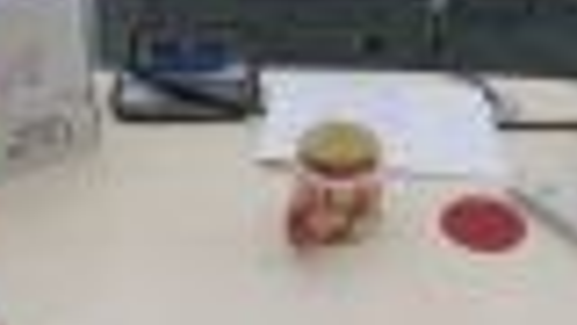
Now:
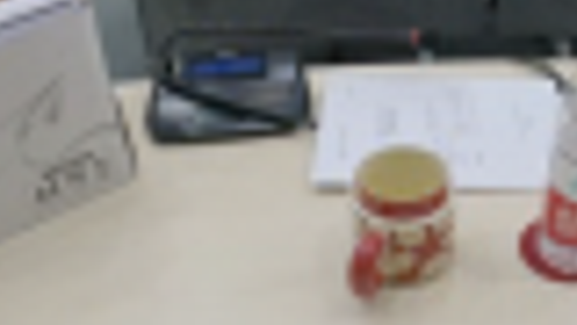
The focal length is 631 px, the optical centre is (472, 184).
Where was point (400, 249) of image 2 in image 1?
[333, 206]
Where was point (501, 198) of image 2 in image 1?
[426, 181]
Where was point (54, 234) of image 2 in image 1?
[19, 189]
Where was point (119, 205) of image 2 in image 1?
[80, 169]
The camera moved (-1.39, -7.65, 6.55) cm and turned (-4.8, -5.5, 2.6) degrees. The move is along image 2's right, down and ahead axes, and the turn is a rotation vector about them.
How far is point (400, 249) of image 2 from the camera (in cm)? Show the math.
In image 1: (333, 206)
Lens distortion: small
Corrected for the turn = (333, 206) rotated by (4.8, 5.5, -2.6) degrees = (395, 158)
Parallax in y = 158 - 249 = -91 px
Pixels from centre = 158 - 184 = -26 px
Depth = (focal length * move down - pixels from centre * move ahead) / parallax = (631 * (-7.65) - (-26) * 6.55) / (-91) = (-4827.15 - (-170.3)) / (-91) = -4656.85 / (-91) = 51.2 cm
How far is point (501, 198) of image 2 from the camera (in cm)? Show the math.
In image 1: (426, 181)
Lens distortion: small
Corrected for the turn = (426, 181) rotated by (4.8, 5.5, -2.6) degrees = (485, 129)
Parallax in y = 129 - 198 = -69 px
Pixels from centre = 129 - 184 = -55 px
Depth = (focal length * move down - pixels from centre * move ahead) / parallax = (631 * (-7.65) - (-55) * 6.55) / (-69) = (-4827.15 - (-360.25)) / (-69) = -4466.9 / (-69) = 64.7 cm
